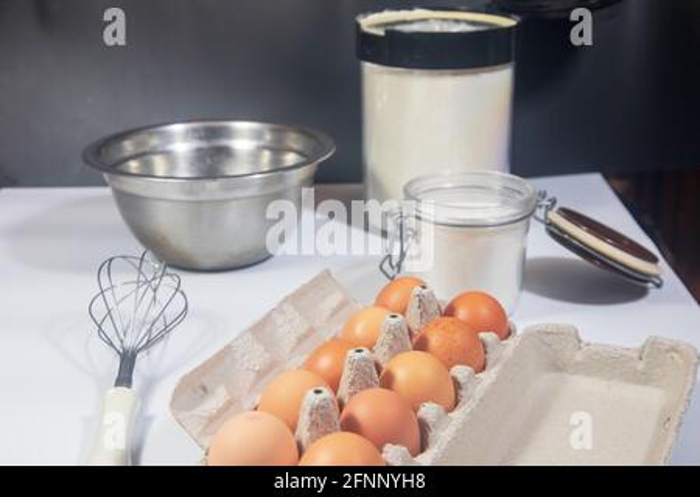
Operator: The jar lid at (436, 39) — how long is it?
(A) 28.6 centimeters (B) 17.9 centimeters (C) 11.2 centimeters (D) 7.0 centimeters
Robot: C
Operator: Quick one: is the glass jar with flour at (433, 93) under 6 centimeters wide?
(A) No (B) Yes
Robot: A
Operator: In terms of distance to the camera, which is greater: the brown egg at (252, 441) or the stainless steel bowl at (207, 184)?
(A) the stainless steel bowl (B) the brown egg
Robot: A
